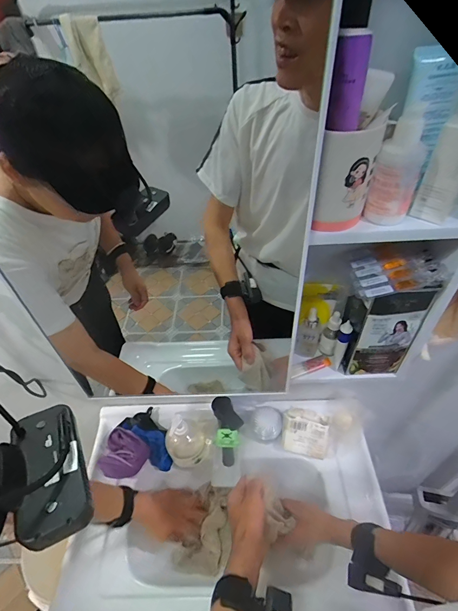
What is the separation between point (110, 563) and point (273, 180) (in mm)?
797

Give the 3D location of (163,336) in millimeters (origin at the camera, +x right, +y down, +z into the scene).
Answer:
(-384, 180, 1983)

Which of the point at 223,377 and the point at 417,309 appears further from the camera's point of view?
the point at 223,377

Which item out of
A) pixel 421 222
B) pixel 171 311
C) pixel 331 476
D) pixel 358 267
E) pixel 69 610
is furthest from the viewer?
pixel 171 311

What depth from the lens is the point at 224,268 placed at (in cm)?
76.3

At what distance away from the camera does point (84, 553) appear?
24.79 inches

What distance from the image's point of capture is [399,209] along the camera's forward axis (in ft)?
1.146

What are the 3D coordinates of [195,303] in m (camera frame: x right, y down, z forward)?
(-0.216, -0.012, 2.187)

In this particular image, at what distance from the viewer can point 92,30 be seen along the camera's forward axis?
1537mm

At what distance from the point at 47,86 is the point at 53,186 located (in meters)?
0.125

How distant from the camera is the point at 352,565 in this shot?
0.507 m

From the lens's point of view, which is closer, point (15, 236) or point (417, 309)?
point (417, 309)

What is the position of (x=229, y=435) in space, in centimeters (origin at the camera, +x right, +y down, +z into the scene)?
(0.1, 26.2, 67.7)

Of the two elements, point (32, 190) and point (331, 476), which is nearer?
point (32, 190)

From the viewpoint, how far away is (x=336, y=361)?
570 mm

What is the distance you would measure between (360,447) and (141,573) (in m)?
0.491

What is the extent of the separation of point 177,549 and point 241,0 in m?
2.311

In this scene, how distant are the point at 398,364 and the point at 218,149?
549mm

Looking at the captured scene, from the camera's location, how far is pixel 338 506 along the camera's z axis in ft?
2.202

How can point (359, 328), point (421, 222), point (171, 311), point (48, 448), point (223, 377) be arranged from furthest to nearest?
point (171, 311) > point (223, 377) > point (359, 328) > point (421, 222) > point (48, 448)

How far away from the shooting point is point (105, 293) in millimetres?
1227

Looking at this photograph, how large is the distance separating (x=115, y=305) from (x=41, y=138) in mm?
1684

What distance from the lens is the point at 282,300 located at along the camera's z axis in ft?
2.911
